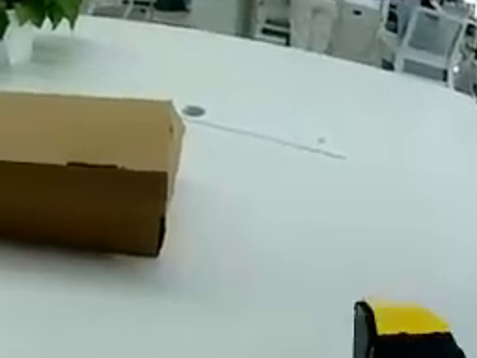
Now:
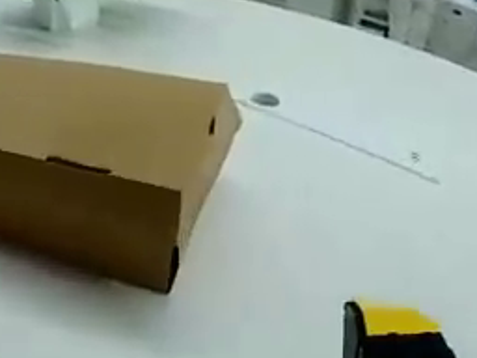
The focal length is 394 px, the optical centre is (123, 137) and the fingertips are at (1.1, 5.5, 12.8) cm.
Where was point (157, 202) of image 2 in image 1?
[149, 184]
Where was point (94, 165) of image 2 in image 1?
[103, 163]
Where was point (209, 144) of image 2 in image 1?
[171, 144]
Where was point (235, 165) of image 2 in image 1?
[186, 160]
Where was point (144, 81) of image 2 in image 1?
[100, 103]
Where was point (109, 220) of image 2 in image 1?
[113, 206]
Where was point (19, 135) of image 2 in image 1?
[20, 150]
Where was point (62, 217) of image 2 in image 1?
[73, 210]
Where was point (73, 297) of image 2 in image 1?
[85, 272]
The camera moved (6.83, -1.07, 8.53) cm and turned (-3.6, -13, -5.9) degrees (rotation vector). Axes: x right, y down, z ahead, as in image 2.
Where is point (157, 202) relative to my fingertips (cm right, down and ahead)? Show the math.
Match in image 1: (149, 184)
Lens distortion: small
With the camera's turn undone = (149, 184) rotated by (3.6, 13, 5.9) degrees = (237, 168)
Parallax in x = 237 - 157 = 80 px
Pixels from centre = 237 - 123 = 114 px
Depth = (focal length × move right - pixels from centre × move ahead) / parallax = (394 × 6.83 - 114 × 8.53) / 80 = (2691.02 - 972.42) / 80 = 1718.6 / 80 = 21.5 cm
Right of the camera = (x - centre x) × depth / focal length = (157 - 123) × 21.5 / 394 = 1.9 cm
Down from the camera = (y - centre y) × depth / focal length = (202 - 137) × 21.5 / 394 = 3.5 cm
From the fingertips = (right, down, depth) - fingertips = (1.9, 3.5, 21.5) - (1.1, 5.5, 12.8) = (0.8, -2.0, 8.7) cm
Between the fingers? no
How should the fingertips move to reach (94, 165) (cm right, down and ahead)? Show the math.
Match in image 1: (103, 163)
Lens distortion: small
With the camera's turn undone = (103, 163) rotated by (3.6, 13, 5.9) degrees = (192, 141)
Parallax in x = 192 - 94 = 98 px
Pixels from centre = 192 - 123 = 69 px
Depth = (focal length × move right - pixels from centre × move ahead) / parallax = (394 × 6.83 - 69 × 8.53) / 98 = (2691.02 - 588.57) / 98 = 2102.45 / 98 = 21.5 cm
Right of the camera = (x - centre x) × depth / focal length = (94 - 123) × 21.5 / 394 = -1.6 cm
Down from the camera = (y - centre y) × depth / focal length = (165 - 137) × 21.5 / 394 = 1.5 cm
From the fingertips = (right, down, depth) - fingertips = (-1.6, 1.5, 21.5) - (1.1, 5.5, 12.8) = (-2.7, -4.0, 8.7) cm
Between the fingers? no
